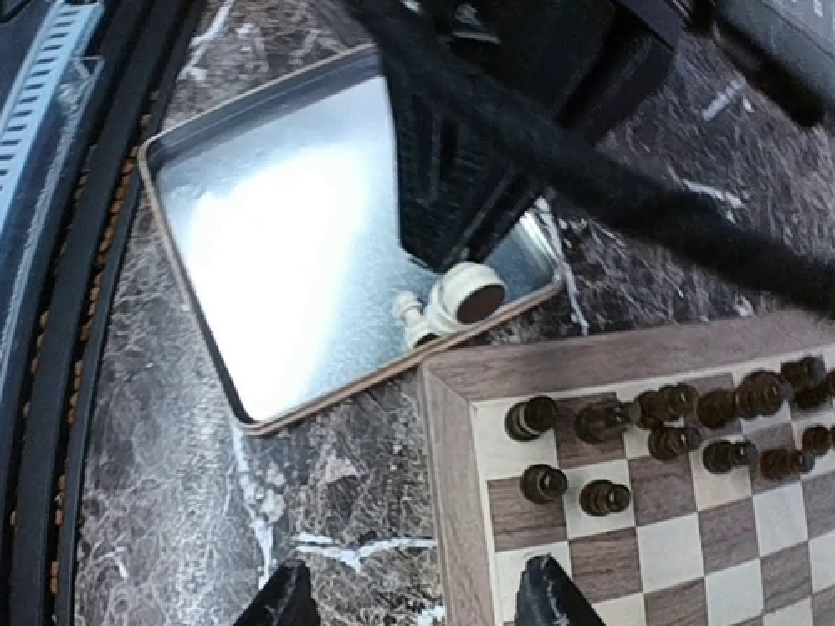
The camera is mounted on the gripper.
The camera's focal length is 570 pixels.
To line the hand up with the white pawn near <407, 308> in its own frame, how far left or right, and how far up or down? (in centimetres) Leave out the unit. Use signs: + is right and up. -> -0.5, -2.9
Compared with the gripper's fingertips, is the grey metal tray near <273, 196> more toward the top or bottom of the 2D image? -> top
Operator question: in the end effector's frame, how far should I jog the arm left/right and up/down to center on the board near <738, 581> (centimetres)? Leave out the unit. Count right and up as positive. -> 14.4, -11.9
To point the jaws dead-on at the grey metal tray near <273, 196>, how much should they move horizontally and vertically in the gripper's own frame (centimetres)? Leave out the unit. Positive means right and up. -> -7.4, 1.0
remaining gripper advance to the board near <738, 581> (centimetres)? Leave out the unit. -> 7.0
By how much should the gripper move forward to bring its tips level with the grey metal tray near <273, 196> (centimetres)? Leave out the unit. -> 21.5
